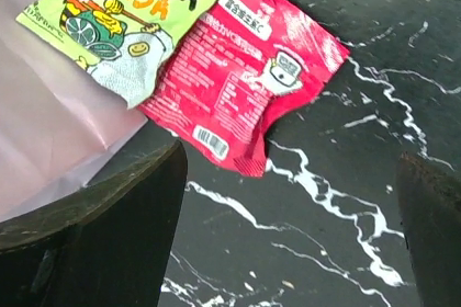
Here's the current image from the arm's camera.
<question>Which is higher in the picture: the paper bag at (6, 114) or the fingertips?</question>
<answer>the paper bag at (6, 114)</answer>
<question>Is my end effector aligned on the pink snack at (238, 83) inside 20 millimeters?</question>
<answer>no</answer>
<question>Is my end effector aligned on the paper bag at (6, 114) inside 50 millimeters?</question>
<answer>no</answer>
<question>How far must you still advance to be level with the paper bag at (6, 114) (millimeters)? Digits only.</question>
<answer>36</answer>
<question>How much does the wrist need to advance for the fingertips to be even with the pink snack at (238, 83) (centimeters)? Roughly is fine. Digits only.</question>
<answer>7</answer>
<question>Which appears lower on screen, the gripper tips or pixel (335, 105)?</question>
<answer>the gripper tips</answer>
